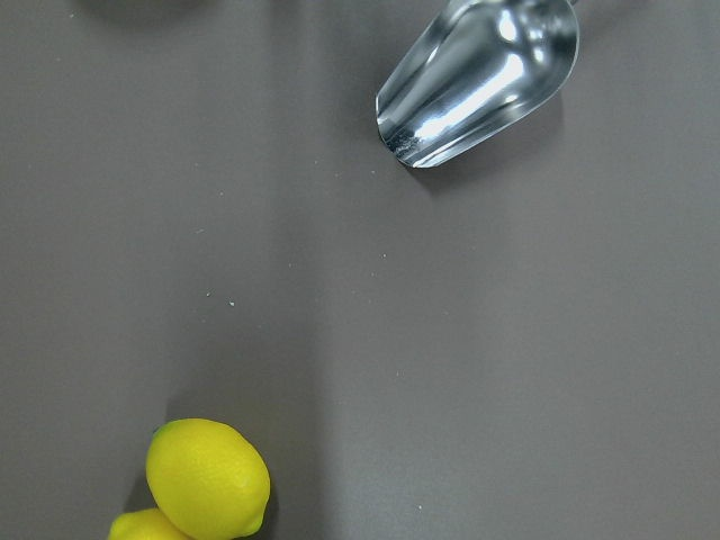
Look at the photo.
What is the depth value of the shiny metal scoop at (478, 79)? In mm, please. 359 millimetres.
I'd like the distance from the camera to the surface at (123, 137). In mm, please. 397 millimetres.
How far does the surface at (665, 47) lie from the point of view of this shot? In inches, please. 15 inches.
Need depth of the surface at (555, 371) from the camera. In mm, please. 370 millimetres.
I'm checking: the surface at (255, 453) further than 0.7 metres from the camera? No.
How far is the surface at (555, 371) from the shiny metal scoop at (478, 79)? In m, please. 0.21 metres.
